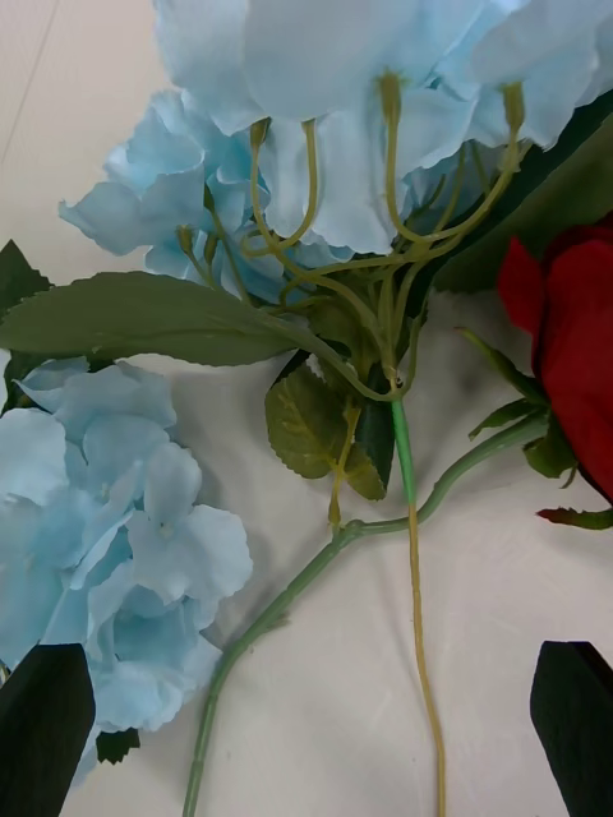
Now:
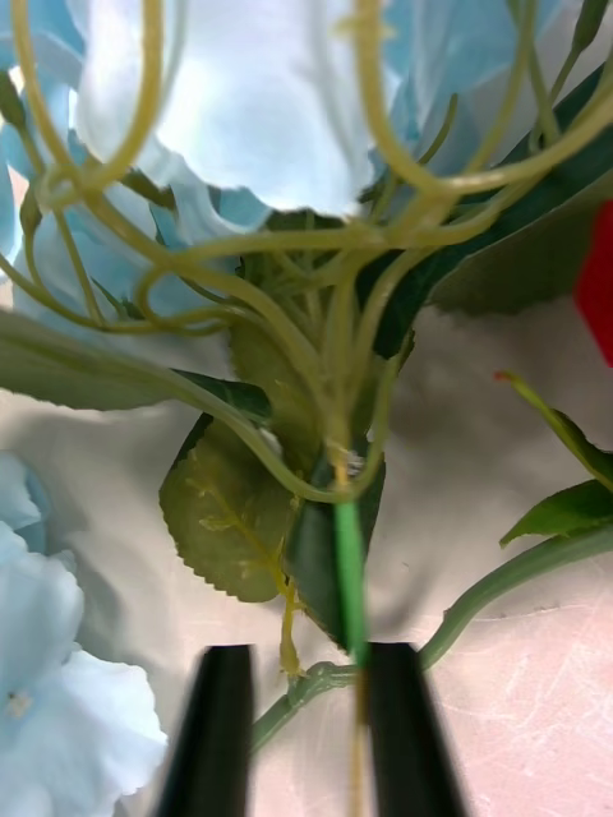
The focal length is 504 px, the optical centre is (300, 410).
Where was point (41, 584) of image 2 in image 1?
[177, 463]
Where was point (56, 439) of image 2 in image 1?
[183, 377]
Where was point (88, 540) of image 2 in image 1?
[202, 445]
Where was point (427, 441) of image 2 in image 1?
[425, 375]
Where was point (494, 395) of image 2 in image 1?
[469, 345]
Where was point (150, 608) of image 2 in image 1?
[241, 489]
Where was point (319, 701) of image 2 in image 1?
[352, 551]
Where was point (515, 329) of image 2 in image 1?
[483, 303]
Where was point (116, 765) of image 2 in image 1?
[221, 578]
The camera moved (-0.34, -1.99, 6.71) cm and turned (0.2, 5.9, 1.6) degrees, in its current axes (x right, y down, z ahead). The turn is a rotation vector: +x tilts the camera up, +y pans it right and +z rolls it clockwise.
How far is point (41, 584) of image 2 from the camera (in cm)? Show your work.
Same point in image 1: (177, 463)
Lens distortion: small
Without the rotation = (177, 463) rotated by (-0.2, -5.9, -1.6) degrees = (122, 471)
Shift in y = 471 − 584 = -113 px
Pixels from centre = 471 − 410 = 61 px
Depth = (focal length × move down − pixels from centre × move ahead) ÷ shift = (504 × (-1.99) − 61 × 6.71) ÷ (-113) = (-1002.96 − 409.31) ÷ (-113) = -1412.27 ÷ (-113) = 12.5 cm
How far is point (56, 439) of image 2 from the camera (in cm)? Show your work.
Same point in image 1: (183, 377)
Lens distortion: small
Without the rotation = (183, 377) rotated by (-0.2, -5.9, -1.6) degrees = (126, 382)
Shift in x = 126 − 56 = 70 px
Pixels from centre = 126 − 300 = -174 px
Depth = (focal length × move right − pixels from centre × move ahead) ÷ shift = (504 × (-0.34) − (-174) × 6.71) ÷ 70 = (-171.36 − (-1167.54)) ÷ 70 = 996.18 ÷ 70 = 14.2 cm
